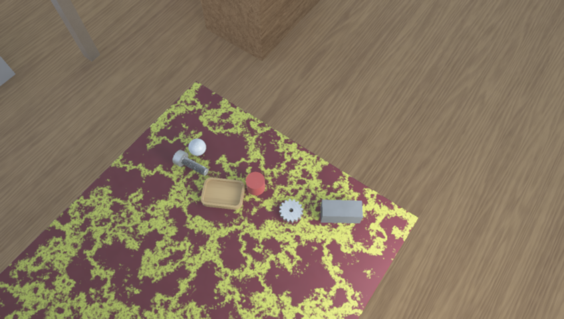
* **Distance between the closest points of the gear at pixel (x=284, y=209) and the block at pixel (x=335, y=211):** 4 cm
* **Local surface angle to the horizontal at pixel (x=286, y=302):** 0°
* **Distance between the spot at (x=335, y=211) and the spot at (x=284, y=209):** 12 cm
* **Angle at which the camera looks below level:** 62°
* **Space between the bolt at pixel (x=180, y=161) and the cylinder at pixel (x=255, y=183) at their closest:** 10 cm
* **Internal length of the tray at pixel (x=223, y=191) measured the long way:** 9 cm
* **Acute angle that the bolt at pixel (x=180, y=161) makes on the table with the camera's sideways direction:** 30°
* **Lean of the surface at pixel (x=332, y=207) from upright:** 90°
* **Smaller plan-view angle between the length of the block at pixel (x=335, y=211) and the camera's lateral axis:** 1°
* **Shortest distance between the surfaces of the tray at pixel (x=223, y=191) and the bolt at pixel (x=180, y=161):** 1 cm
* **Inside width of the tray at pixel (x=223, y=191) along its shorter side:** 6 cm
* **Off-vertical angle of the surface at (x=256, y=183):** 90°
